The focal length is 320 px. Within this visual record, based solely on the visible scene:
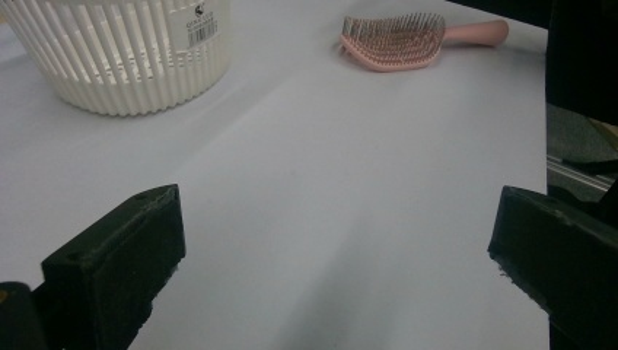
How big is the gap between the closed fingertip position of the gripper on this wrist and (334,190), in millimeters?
106

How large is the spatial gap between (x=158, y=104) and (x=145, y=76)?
0.025 m

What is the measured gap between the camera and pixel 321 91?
0.969ft

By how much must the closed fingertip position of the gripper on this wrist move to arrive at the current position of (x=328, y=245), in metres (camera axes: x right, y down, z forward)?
(0.002, 0.035, 0.077)

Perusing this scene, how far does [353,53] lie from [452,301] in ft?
0.833

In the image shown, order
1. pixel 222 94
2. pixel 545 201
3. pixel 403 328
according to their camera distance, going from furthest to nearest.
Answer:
pixel 222 94
pixel 403 328
pixel 545 201

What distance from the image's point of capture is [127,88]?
0.717 feet

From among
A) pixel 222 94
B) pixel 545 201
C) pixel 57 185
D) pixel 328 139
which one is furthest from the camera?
pixel 222 94

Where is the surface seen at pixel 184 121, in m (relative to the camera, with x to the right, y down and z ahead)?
(-0.097, -0.042, 0.246)

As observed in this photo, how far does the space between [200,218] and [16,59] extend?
23.8 centimetres

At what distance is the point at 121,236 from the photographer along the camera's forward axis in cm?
6.6

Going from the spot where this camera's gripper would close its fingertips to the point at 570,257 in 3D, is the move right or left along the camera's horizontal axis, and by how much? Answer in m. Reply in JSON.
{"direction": "right", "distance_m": 0.045}

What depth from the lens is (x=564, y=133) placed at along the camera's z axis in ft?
4.666

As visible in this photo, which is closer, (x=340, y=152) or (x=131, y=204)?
(x=131, y=204)

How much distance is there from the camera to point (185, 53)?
226 millimetres

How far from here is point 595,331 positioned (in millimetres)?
62

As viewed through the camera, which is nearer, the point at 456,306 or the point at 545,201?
the point at 545,201

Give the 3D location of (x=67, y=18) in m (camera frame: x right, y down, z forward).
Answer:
(-0.137, -0.089, 0.178)

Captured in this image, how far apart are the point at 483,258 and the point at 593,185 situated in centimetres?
141.1

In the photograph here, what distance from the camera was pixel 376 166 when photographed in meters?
0.239

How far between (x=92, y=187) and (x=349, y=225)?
163 mm

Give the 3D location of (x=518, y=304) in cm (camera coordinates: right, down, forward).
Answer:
(11.9, 7.3, 17.9)

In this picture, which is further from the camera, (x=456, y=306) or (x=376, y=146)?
(x=376, y=146)

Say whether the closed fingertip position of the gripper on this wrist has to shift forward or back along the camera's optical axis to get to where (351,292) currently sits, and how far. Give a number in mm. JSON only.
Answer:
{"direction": "forward", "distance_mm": 59}

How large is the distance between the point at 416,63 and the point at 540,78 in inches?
6.13

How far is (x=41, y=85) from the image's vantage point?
0.253 m

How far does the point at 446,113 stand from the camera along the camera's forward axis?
29.7cm
